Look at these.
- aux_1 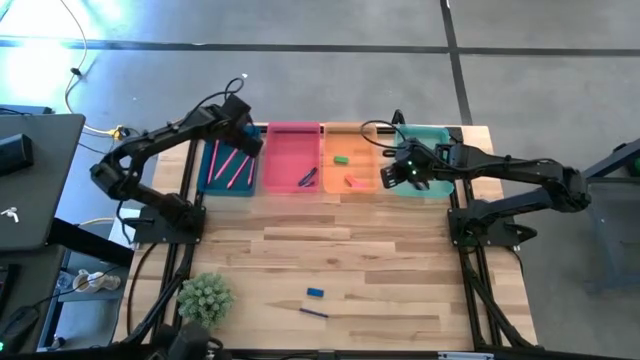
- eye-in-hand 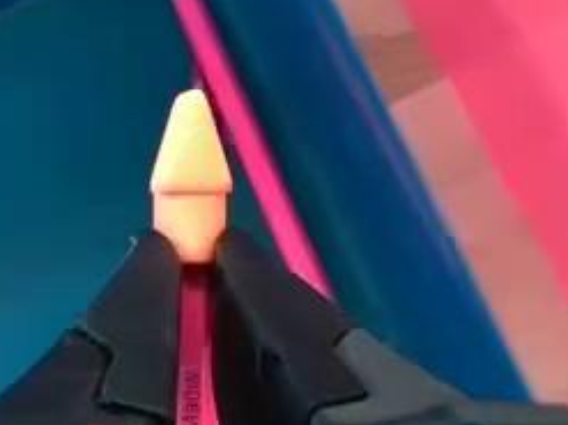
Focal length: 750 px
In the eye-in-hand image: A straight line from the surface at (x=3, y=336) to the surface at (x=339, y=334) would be 6.0 inches long.
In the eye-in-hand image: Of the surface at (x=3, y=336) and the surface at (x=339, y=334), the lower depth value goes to the surface at (x=339, y=334).
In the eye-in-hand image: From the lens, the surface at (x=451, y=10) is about 8.3 inches away.
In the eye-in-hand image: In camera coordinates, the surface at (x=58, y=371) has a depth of 2.6 inches.
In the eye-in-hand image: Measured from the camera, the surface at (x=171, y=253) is 3.8 inches away.
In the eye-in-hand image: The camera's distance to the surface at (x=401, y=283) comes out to 7.7 inches.
